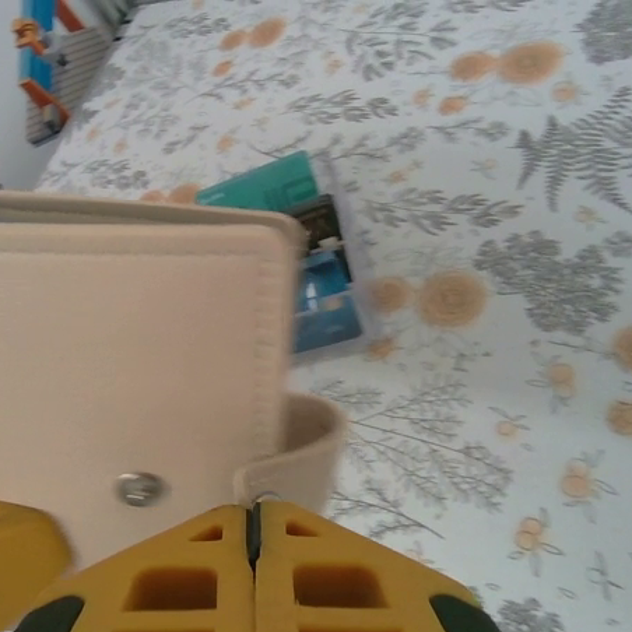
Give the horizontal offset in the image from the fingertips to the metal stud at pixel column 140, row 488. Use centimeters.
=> 2.1 cm left.
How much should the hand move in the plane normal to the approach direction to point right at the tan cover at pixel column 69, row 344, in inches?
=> 1.2 in left / 1.2 in up.
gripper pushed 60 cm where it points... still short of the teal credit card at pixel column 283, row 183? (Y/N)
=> N.
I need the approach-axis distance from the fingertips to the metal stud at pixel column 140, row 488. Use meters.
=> 0.010 m.
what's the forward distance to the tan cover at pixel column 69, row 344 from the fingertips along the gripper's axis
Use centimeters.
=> 1.0 cm.
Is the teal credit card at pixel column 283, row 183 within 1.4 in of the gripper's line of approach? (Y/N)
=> Y.
